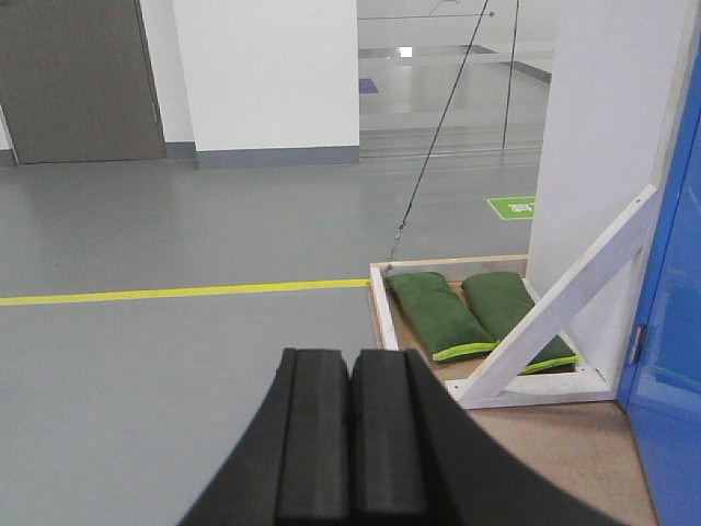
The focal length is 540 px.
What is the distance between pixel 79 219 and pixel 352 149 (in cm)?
149.7

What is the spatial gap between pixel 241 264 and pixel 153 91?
167.2cm

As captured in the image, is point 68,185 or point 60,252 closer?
point 60,252

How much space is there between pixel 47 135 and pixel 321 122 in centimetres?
168.2

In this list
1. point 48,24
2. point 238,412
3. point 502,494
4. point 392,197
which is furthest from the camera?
point 48,24

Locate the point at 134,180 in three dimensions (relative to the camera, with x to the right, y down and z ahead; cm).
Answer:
(-120.4, -36.5, 304.7)

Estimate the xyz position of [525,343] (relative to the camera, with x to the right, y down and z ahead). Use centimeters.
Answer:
(40.9, 22.8, 126.2)

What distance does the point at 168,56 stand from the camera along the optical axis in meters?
3.146

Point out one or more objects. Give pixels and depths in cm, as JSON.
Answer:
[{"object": "white brace", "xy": [560, 299], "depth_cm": 121.0}, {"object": "blue door", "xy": [679, 362], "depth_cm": 102.9}]

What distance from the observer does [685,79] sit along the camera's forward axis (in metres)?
1.004

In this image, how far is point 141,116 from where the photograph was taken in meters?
3.284

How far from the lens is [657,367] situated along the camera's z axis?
1.134 metres

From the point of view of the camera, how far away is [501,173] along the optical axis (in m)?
2.954

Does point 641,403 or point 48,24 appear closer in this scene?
point 641,403

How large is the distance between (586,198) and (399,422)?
144.7 cm

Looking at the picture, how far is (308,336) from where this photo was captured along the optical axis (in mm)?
1654

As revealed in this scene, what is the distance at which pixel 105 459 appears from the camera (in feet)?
4.112

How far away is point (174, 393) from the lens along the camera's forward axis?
1445 mm
